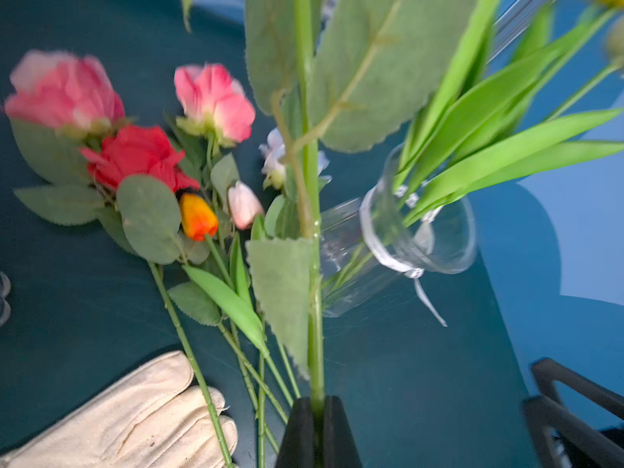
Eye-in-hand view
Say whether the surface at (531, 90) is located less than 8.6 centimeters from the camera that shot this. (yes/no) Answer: no
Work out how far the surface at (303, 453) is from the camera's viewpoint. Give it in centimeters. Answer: It's roughly 6.1 centimeters from the lens.
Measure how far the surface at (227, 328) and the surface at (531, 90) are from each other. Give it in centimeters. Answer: roughly 27.4 centimeters
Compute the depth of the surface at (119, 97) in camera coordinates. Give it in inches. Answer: I'd say 10.9 inches.
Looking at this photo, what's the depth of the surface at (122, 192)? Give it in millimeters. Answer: Its depth is about 202 millimeters.
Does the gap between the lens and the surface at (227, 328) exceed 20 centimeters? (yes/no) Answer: yes
